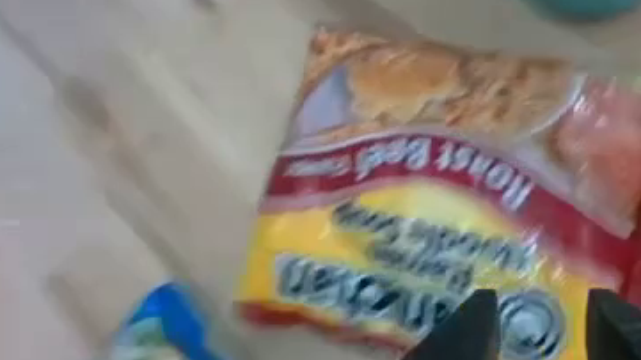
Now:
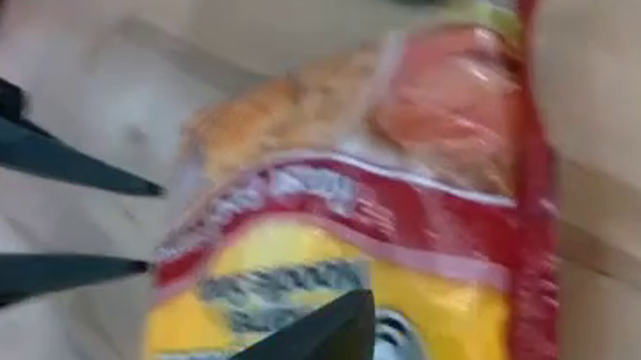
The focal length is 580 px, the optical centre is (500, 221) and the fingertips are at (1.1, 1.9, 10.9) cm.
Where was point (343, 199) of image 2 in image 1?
[514, 195]
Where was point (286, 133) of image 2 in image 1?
[456, 113]
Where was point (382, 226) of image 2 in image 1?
[540, 224]
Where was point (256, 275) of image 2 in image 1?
[414, 225]
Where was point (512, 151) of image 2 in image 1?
out of view
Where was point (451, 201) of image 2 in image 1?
[600, 223]
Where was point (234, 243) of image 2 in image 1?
[388, 188]
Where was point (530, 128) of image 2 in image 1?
out of view
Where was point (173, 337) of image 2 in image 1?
[296, 244]
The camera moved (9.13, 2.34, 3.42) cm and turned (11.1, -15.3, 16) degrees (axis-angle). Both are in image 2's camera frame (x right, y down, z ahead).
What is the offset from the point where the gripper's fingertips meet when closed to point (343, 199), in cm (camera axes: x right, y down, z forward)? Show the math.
Same point in image 1: (514, 195)
Lens distortion: small
Without the rotation = (514, 195) rotated by (-11.1, 15.3, -16) degrees = (681, 283)
Disparity in x = 681 - 343 = 338 px
Pixels from centre = 681 - 500 = 181 px
Depth = (focal length × move right - pixels from centre × move ahead) / disparity = (580 × 9.13 - 181 × 3.42) / 338 = (5295.4 - 619.02) / 338 = 4676.38 / 338 = 13.8 cm
Right of the camera = (x - centre x) × depth / focal length = (343 - 500) × 13.8 / 580 = -3.7 cm
Down from the camera = (y - centre y) × depth / focal length = (199 - 221) × 13.8 / 580 = -0.5 cm
From the fingertips = (right, down, depth) - fingertips = (-3.7, -0.5, 13.8) - (1.1, 1.9, 10.9) = (-4.8, -2.4, 2.9) cm
Between the fingers? no
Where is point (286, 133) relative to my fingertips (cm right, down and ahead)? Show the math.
Same point in image 1: (456, 113)
Lens distortion: small
Without the rotation = (456, 113) rotated by (-11.1, 15.3, -16) degrees = (598, 220)
Disparity in x = 598 - 286 = 312 px
Pixels from centre = 598 - 500 = 98 px
Depth = (focal length × move right - pixels from centre × move ahead) / disparity = (580 × 9.13 - 98 × 3.42) / 312 = (5295.4 - 335.16) / 312 = 4960.24 / 312 = 15.9 cm
Right of the camera = (x - centre x) × depth / focal length = (286 - 500) × 15.9 / 580 = -5.9 cm
Down from the camera = (y - centre y) × depth / focal length = (133 - 221) × 15.9 / 580 = -2.4 cm
From the fingertips = (right, down, depth) - fingertips = (-5.9, -2.4, 15.9) - (1.1, 1.9, 10.9) = (-7.0, -4.3, 5.0) cm
Between the fingers? no
